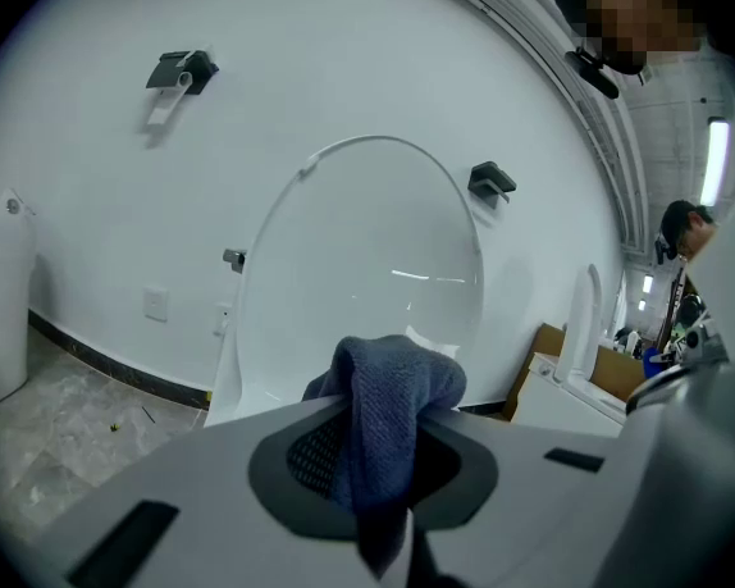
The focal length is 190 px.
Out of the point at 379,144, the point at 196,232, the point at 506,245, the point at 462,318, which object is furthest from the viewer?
the point at 506,245

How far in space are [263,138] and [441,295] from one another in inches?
23.04

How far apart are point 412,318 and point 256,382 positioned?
213 mm

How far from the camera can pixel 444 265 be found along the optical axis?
285mm

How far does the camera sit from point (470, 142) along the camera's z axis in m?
0.593

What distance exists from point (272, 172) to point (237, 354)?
0.472 m

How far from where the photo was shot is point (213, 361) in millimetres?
462

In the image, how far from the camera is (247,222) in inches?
17.34

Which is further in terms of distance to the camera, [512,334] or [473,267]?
[512,334]

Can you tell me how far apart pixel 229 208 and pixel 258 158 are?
15.1 cm

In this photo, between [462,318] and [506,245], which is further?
[506,245]

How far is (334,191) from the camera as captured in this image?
228mm

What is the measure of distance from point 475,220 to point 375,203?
594 mm

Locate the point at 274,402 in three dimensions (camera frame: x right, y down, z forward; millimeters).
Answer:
(-105, 121, 186)

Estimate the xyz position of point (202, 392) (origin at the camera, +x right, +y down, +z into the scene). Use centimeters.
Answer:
(-51.9, 30.4, 45.5)

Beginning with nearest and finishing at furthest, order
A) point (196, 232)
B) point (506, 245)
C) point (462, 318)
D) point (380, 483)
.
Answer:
point (380, 483) < point (462, 318) < point (196, 232) < point (506, 245)

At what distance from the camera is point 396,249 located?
0.847 feet

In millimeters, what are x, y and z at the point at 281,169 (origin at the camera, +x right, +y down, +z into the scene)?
(-226, -329, 440)

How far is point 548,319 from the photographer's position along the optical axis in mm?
998

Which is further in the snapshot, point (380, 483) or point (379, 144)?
point (379, 144)

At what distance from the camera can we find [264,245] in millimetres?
198

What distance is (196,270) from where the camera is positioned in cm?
41.7

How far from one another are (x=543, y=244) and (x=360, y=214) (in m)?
1.161
